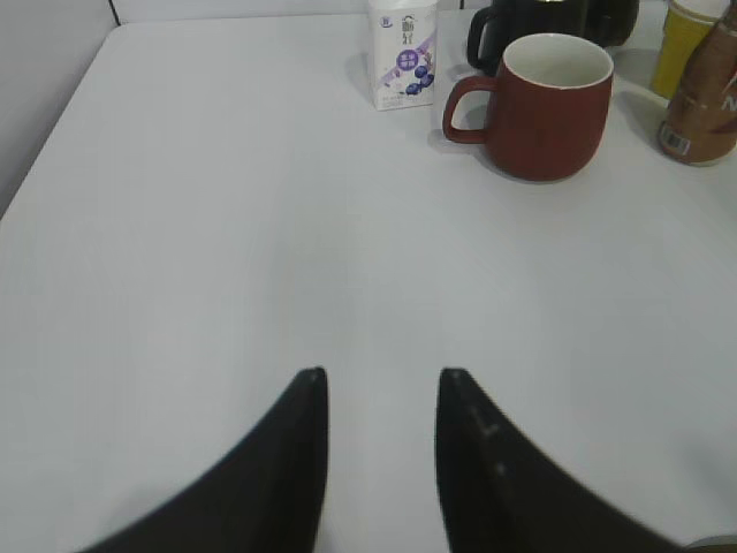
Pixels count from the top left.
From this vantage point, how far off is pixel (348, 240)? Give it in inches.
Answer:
Roughly 15.9 inches
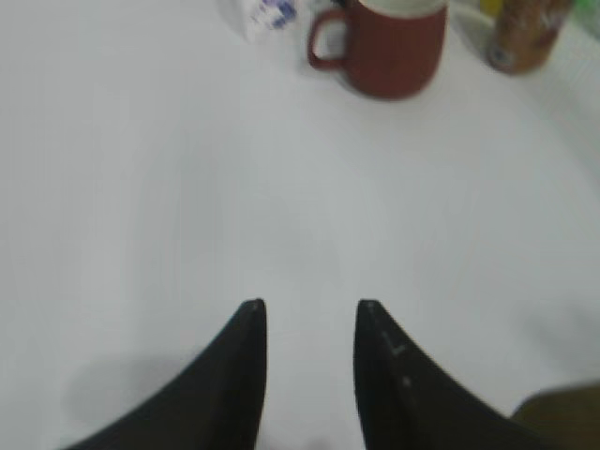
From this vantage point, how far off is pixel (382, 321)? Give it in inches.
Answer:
Roughly 4.1 inches
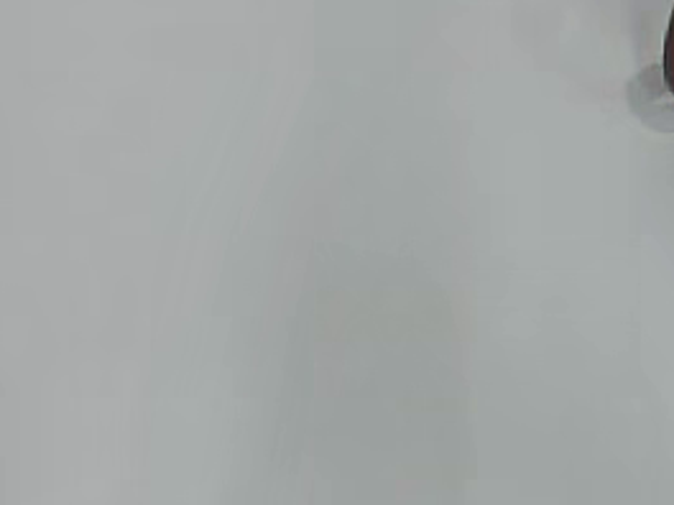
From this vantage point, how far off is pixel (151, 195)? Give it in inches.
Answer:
Roughly 17.3 inches
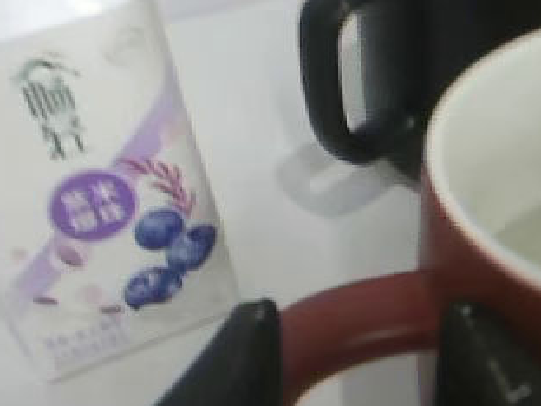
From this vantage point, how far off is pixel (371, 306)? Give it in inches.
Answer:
Roughly 4.7 inches
